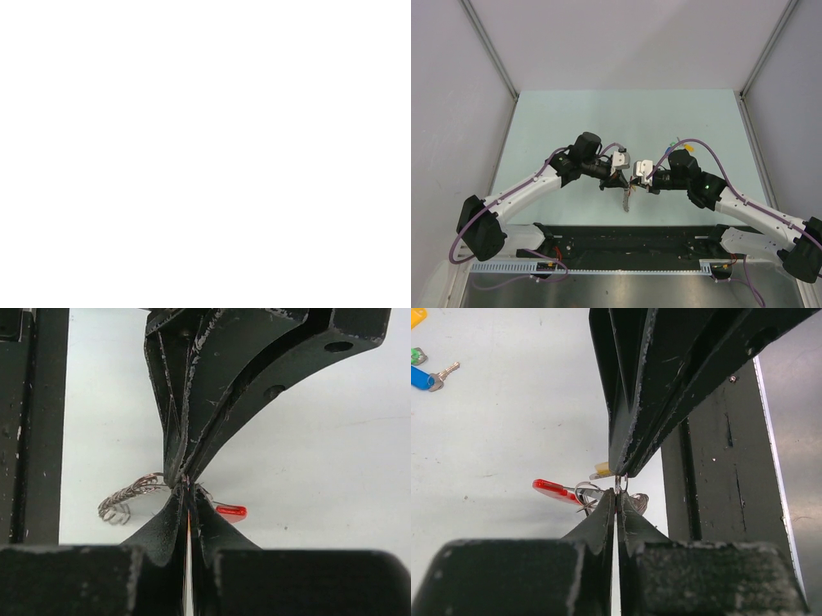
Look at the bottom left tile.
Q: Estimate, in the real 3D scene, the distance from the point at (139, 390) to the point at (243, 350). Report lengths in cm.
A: approx. 29.2 cm
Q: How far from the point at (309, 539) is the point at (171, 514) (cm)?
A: approx. 32.0 cm
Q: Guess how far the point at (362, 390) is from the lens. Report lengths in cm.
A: approx. 47.7 cm
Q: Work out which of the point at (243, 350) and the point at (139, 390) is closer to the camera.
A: the point at (243, 350)
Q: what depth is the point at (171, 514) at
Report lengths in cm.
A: approx. 10.3 cm
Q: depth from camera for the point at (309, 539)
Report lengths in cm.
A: approx. 38.4 cm
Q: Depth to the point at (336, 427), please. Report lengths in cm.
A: approx. 44.3 cm
